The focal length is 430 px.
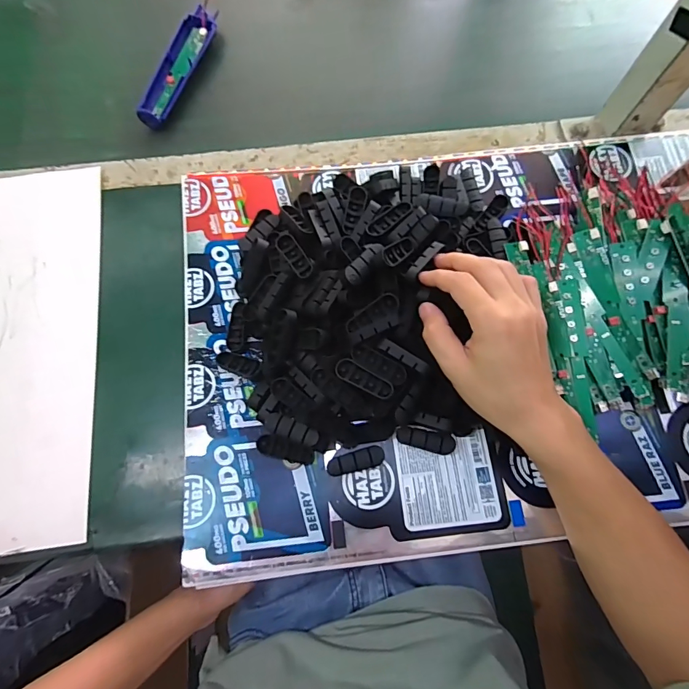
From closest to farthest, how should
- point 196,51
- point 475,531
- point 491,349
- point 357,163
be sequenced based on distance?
point 491,349, point 475,531, point 357,163, point 196,51

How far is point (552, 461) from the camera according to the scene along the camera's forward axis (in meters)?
0.31

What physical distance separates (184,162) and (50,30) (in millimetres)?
281

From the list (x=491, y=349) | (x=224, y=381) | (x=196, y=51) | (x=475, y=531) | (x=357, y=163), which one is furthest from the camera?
(x=196, y=51)

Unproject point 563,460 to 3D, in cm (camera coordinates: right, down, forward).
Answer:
(15.6, 8.2, 30.2)

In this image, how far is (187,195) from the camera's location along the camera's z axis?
1.412 ft

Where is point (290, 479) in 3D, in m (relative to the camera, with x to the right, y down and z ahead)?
(-0.045, 0.112, 0.354)

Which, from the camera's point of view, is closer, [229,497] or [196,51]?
[229,497]

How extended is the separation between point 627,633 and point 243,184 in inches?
19.92

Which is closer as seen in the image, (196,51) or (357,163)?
(357,163)

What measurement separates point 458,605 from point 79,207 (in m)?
0.59

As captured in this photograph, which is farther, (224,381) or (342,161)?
(342,161)

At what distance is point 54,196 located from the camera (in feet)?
1.47

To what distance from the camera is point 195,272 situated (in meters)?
0.41

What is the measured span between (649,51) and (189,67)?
47.5 centimetres

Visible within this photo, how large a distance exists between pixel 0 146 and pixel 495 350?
22.80 inches

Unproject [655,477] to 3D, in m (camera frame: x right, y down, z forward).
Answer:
(0.261, 0.111, 0.357)

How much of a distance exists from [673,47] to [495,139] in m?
0.16

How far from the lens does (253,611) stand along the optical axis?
466mm

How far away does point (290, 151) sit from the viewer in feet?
1.54

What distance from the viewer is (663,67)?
0.38 meters

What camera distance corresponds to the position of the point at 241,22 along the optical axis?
25.86 inches

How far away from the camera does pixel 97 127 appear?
50.1 centimetres
